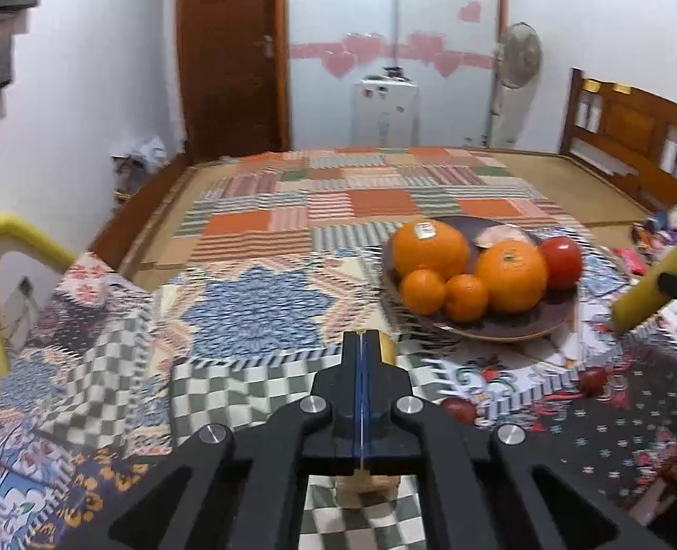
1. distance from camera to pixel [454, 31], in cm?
160.8 cm
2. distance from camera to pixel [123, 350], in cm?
24.9 cm
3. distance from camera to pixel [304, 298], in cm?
29.7 cm
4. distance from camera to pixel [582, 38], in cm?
97.3 cm
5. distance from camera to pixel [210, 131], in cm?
242.7 cm
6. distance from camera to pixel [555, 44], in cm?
118.9 cm
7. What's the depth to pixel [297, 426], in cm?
7.1 cm
